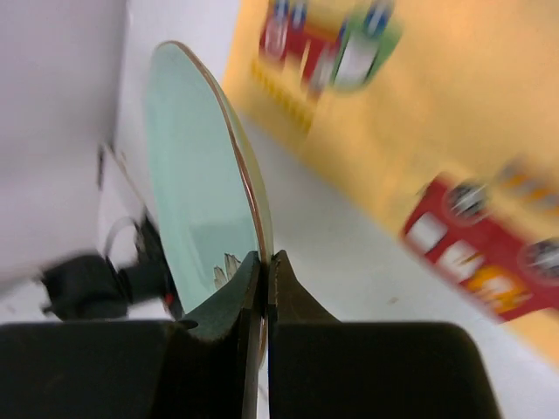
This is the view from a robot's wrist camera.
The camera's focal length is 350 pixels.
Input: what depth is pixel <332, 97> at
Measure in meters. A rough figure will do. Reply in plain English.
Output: Pixel <332, 97> sits 0.25 m from the camera.
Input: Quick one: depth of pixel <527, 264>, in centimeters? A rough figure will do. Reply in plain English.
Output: The distance from the camera to pixel <527, 264> is 17 cm.
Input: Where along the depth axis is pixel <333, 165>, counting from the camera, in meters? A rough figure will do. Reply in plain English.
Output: Pixel <333, 165> lies at roughly 0.26 m from the camera.
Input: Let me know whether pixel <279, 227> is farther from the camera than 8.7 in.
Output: Yes
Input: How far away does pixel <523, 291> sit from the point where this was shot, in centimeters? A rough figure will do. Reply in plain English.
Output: From where the picture was taken, pixel <523, 291> is about 18 cm away.
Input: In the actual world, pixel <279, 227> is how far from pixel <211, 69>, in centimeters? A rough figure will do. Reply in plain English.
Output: distance from pixel <279, 227> to pixel <211, 69> is roughly 18 cm
